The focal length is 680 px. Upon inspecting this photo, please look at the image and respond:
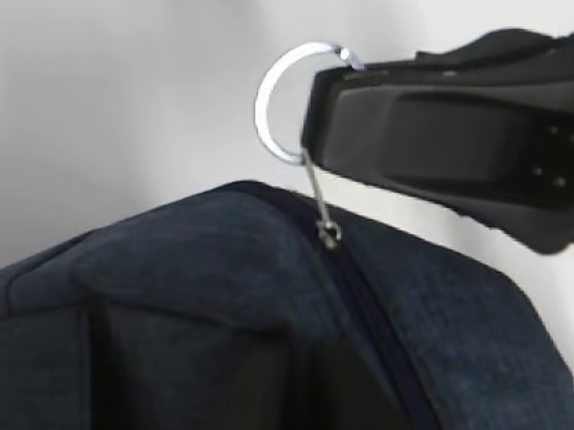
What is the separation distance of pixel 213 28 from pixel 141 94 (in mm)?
64

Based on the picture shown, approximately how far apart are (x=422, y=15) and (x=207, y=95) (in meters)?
0.21

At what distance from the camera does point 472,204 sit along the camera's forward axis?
196mm

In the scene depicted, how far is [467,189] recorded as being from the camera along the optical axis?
0.636ft

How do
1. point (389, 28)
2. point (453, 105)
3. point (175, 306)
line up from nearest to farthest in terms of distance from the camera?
1. point (175, 306)
2. point (453, 105)
3. point (389, 28)

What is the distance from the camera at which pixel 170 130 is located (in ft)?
1.11

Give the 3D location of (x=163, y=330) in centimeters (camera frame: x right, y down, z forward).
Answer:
(-2.4, 2.3, 13.4)

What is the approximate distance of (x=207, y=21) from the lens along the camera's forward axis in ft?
1.20

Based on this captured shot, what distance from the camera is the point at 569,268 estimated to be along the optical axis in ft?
1.77

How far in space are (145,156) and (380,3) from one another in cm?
22.3

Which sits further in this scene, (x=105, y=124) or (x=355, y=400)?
(x=105, y=124)

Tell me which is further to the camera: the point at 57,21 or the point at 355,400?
the point at 57,21

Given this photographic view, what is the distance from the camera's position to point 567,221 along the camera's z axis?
194 mm

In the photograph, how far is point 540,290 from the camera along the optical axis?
50.8 cm

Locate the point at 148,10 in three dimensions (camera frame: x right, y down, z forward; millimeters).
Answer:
(-70, -103, 344)

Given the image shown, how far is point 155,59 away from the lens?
34.1 cm

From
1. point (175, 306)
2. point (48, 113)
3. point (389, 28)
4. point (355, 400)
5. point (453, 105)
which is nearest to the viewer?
point (355, 400)

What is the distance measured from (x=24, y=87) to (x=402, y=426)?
0.847ft

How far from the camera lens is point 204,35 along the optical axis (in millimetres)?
363

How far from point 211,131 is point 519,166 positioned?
19.4 cm

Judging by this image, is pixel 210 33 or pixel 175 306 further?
pixel 210 33

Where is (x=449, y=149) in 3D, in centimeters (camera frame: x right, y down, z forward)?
(4.5, -1.8, 18.9)

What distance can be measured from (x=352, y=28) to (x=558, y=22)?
0.924 feet
